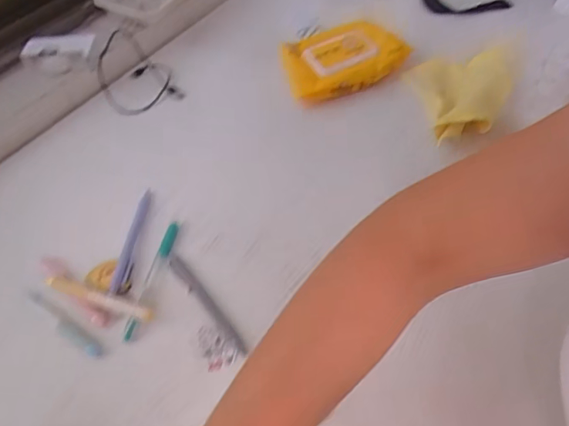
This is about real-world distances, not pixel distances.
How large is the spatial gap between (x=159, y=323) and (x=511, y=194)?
0.336m

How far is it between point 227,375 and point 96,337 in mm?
130

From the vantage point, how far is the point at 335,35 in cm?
66.5

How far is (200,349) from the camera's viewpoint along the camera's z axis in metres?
0.436

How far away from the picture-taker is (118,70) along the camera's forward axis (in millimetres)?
706

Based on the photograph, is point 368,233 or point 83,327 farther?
point 83,327

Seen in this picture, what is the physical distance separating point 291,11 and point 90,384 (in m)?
0.673

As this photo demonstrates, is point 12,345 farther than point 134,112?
No

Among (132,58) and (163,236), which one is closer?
(163,236)

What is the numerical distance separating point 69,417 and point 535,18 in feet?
2.621

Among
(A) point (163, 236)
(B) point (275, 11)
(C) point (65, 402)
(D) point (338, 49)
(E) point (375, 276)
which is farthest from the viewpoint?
(B) point (275, 11)

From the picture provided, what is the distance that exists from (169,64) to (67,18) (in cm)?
15.7

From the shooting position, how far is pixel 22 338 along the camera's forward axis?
0.460m

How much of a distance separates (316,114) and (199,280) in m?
0.281

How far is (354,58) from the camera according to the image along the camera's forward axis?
2.081ft

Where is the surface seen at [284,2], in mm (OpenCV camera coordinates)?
(1, -381, 842)

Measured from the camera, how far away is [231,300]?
46.5cm

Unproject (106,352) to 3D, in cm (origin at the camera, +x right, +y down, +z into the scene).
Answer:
(-15.8, 12.5, 44.6)

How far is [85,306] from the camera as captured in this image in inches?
18.14

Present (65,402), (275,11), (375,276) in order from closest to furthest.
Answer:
(375,276) → (65,402) → (275,11)

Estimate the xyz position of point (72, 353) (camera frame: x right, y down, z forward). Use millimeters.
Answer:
(-186, 125, 445)

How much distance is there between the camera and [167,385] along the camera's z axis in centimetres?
42.1

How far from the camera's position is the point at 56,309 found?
47.2cm
